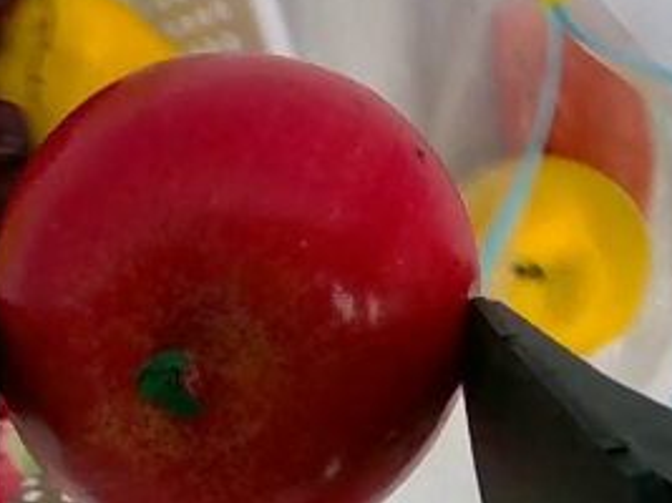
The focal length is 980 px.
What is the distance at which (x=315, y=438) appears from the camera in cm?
12.3

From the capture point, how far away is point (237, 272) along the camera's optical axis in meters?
0.12

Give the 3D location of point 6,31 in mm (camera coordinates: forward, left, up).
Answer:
(281, 98, 65)

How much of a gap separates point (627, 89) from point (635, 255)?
0.07 m

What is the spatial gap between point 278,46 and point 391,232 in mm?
201

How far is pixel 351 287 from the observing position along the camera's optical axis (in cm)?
12.1

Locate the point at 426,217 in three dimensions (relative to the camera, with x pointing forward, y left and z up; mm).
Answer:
(130, -12, 5)

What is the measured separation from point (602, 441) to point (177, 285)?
0.05 m

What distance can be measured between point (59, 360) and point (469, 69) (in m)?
0.35

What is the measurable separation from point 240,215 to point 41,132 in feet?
0.63

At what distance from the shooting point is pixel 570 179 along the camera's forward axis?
37.7 cm

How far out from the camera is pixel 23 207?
0.420 feet

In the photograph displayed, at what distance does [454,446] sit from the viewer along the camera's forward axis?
0.45 metres

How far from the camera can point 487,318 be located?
133 millimetres

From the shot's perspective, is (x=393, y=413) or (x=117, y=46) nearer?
(x=393, y=413)

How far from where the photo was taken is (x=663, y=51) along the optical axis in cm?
49.2

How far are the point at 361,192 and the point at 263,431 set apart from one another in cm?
3.2

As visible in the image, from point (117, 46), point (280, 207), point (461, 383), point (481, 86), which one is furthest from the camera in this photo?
point (481, 86)

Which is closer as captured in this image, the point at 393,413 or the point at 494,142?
the point at 393,413

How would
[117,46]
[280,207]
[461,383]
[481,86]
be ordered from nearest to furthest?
[280,207] → [461,383] → [117,46] → [481,86]

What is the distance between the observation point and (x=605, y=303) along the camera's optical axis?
0.38m

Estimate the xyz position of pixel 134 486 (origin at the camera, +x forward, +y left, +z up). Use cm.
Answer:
(12.6, 2.6, -3.0)
